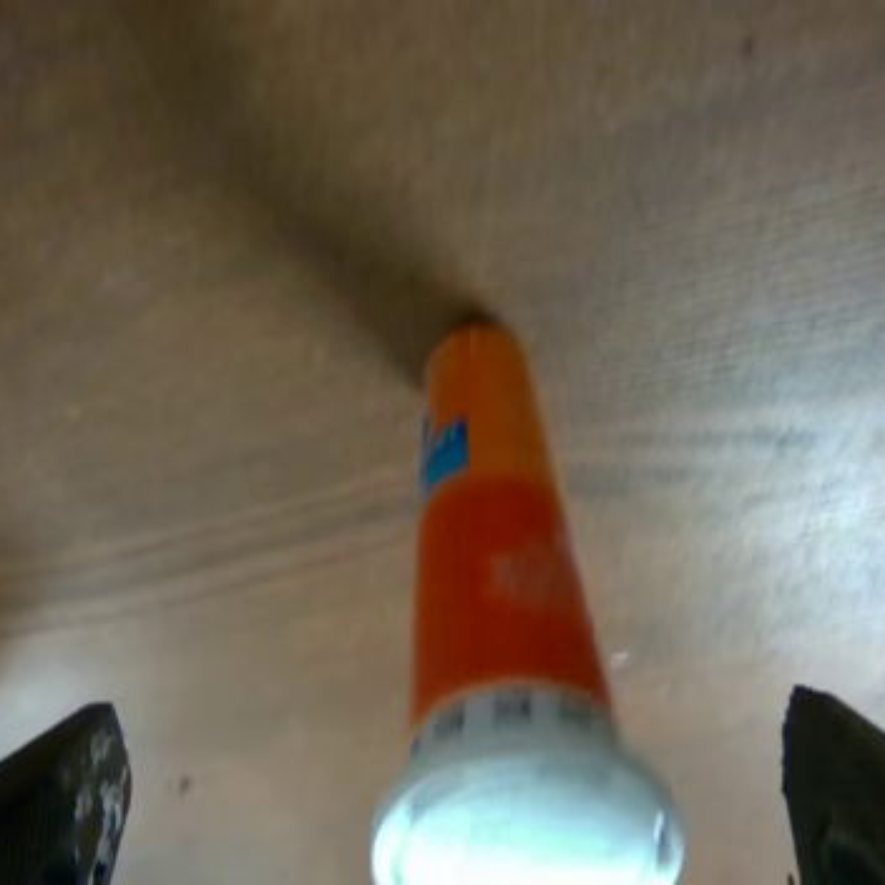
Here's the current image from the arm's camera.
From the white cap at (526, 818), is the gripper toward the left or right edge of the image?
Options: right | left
left
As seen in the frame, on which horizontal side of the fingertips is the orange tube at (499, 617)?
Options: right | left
right
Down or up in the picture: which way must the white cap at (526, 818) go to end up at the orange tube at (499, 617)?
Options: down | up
up
